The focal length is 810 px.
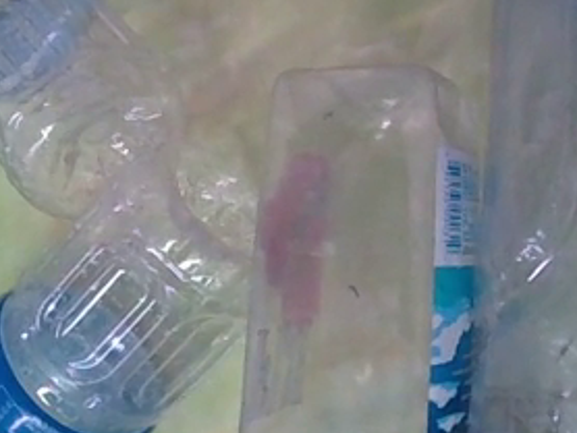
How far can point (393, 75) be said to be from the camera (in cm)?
20.1

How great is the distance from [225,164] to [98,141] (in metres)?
0.046

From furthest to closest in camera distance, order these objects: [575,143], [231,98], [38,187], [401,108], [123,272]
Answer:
[231,98]
[38,187]
[123,272]
[401,108]
[575,143]

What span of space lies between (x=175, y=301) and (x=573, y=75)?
118 mm

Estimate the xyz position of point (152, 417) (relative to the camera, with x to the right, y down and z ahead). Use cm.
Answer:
(-4.1, 6.0, 25.2)

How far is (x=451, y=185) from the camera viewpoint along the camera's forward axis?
197mm

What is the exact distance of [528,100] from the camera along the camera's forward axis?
18.2 cm

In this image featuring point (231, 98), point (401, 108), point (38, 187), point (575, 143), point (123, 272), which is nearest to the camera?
point (575, 143)

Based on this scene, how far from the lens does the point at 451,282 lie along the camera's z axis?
194 millimetres

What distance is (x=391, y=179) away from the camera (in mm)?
196

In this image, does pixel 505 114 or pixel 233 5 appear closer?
pixel 505 114

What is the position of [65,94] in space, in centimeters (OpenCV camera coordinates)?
(-7.0, -3.8, 24.8)

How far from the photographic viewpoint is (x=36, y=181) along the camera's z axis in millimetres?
246

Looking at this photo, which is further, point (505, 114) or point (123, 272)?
point (123, 272)

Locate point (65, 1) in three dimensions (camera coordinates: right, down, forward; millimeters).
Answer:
(-75, -72, 263)

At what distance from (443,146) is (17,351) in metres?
0.135

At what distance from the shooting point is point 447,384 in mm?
193

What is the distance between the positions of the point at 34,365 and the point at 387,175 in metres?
0.116

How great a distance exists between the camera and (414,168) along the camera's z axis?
0.642 ft

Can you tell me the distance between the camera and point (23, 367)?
0.236 m

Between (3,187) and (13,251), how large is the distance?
2.8 cm

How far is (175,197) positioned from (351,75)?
0.061 meters

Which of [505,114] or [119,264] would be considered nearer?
[505,114]
